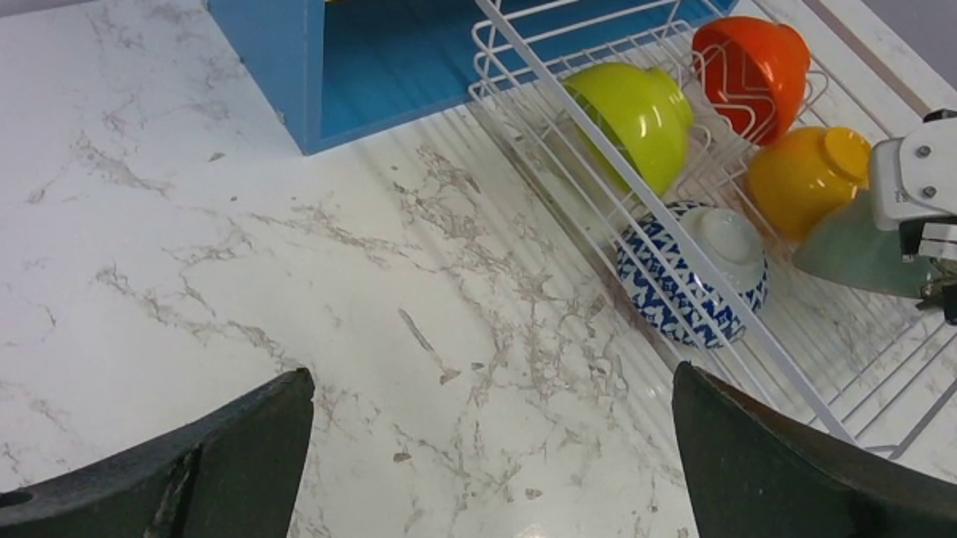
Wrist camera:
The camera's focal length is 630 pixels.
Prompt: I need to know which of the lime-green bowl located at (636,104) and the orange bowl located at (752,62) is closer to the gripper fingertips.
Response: the lime-green bowl

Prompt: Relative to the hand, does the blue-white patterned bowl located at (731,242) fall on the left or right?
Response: right

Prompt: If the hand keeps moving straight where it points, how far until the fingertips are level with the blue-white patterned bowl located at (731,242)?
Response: roughly 0.222 m

